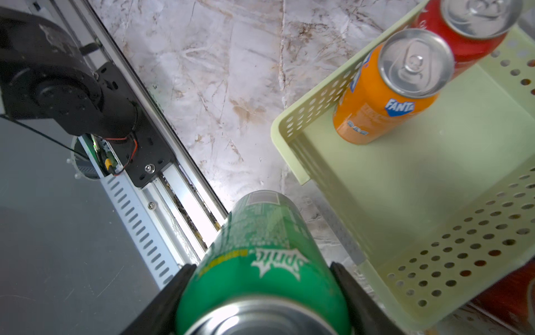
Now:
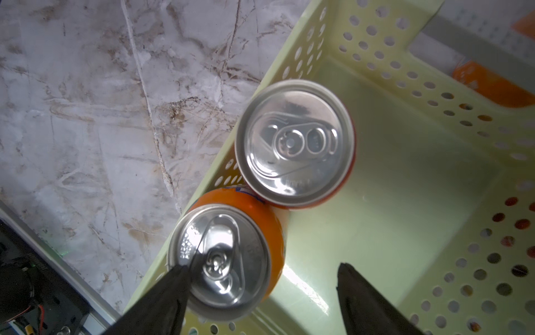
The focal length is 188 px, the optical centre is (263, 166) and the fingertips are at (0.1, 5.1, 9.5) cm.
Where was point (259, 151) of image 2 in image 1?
[457, 5]
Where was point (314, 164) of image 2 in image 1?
[491, 20]
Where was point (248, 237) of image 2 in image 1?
[443, 54]
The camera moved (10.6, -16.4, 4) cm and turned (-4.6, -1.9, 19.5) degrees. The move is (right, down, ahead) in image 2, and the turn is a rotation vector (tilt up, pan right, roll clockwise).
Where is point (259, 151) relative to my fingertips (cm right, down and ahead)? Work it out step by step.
Match in image 1: (457, 5)
Lens distortion: small
Without the rotation = (457, 5) rotated by (4.6, 1.9, -19.5) degrees = (412, -95)
Parallax in y = -95 - 151 = -246 px
Pixels from centre = -95 - 166 = -261 px
Depth = (focal length * move down - pixels from centre * move ahead) / parallax = (188 * (-16.4) - (-261) * 4) / (-246) = (-3083.2 - (-1044)) / (-246) = -2039.2 / (-246) = 8.3 cm
Right of the camera = (x - centre x) * depth / focal length = (259 - 263) * 8.3 / 188 = -0.2 cm
Down from the camera = (y - centre y) * depth / focal length = (151 - 166) * 8.3 / 188 = -0.7 cm
Offset = (right, down, depth) - fingertips = (-0.2, -0.7, 8.3) - (0.1, 5.1, 9.5) = (-0.3, -5.8, -1.2) cm
Between the fingers? no
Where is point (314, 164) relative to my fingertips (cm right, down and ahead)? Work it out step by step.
Match in image 1: (491, 20)
Lens distortion: small
Without the rotation = (491, 20) rotated by (4.6, 1.9, -19.5) degrees = (455, -93)
Parallax in y = -93 - 164 = -257 px
Pixels from centre = -93 - 166 = -259 px
Depth = (focal length * move down - pixels from centre * move ahead) / parallax = (188 * (-16.4) - (-259) * 4) / (-257) = (-3083.2 - (-1036)) / (-257) = -2047.2 / (-257) = 8.0 cm
Right of the camera = (x - centre x) * depth / focal length = (314 - 263) * 8.0 / 188 = 2.2 cm
Down from the camera = (y - centre y) * depth / focal length = (164 - 166) * 8.0 / 188 = -0.1 cm
Offset = (right, down, depth) - fingertips = (2.2, -0.1, 8.0) - (0.1, 5.1, 9.5) = (2.1, -5.2, -1.5) cm
Between the fingers? no
